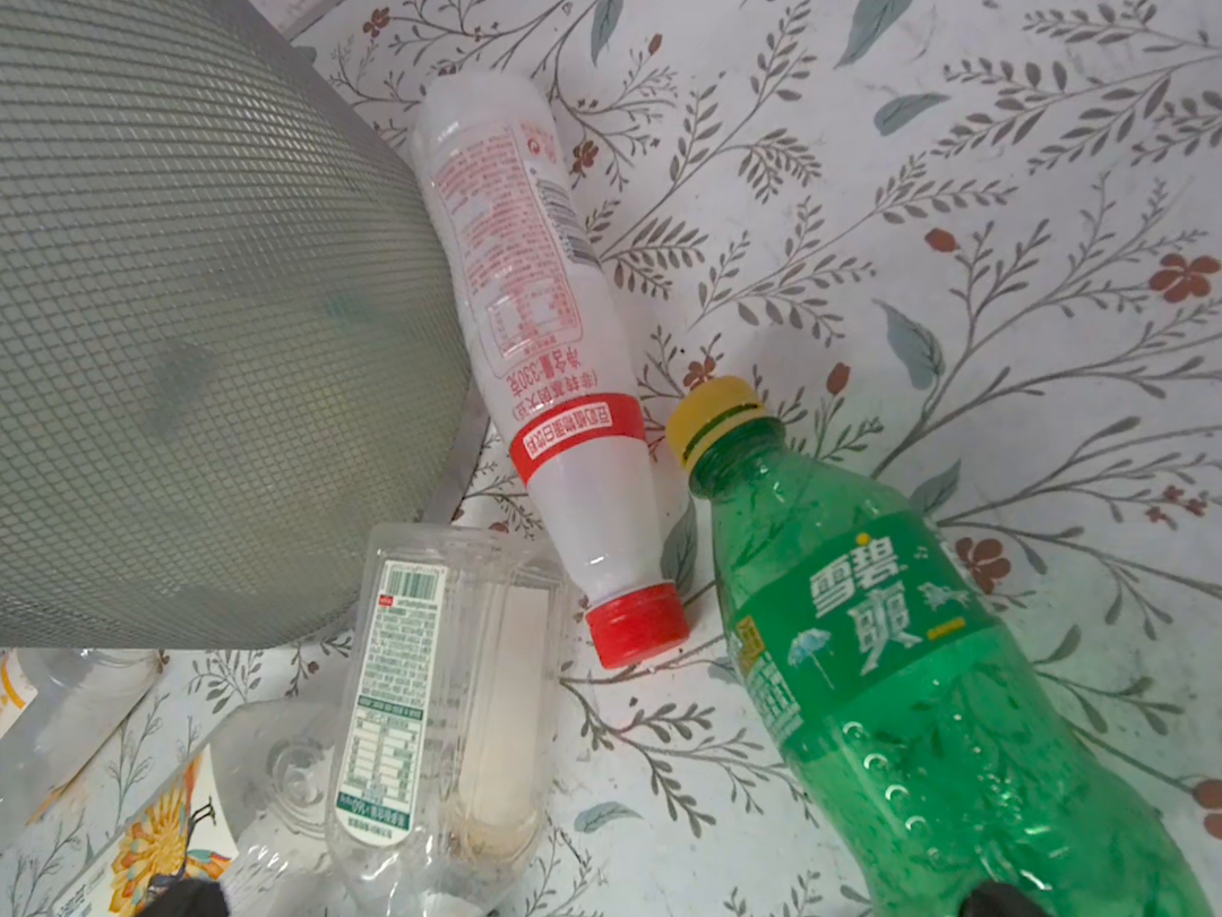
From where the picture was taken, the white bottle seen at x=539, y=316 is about 24.3 cm away.
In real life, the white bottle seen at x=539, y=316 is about 20.0 cm long.
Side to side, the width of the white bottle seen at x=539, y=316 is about 5.0 cm.
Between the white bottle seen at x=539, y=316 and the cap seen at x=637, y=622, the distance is 9.5 cm.
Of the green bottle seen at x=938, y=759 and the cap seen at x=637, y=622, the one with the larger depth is the cap.
